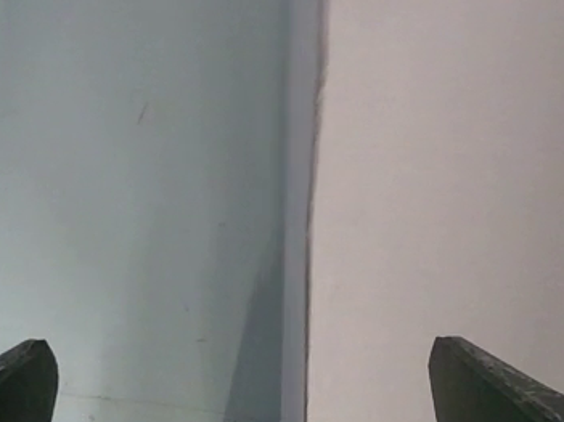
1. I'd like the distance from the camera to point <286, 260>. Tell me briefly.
27.6 centimetres or so.
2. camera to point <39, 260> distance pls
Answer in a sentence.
The depth is 24.8 centimetres.
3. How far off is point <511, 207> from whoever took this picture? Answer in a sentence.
It's roughly 25.5 centimetres from the lens.
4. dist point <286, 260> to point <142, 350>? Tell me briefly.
approx 6.7 centimetres
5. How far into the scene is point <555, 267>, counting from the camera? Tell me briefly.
Somewhere near 25.9 centimetres.
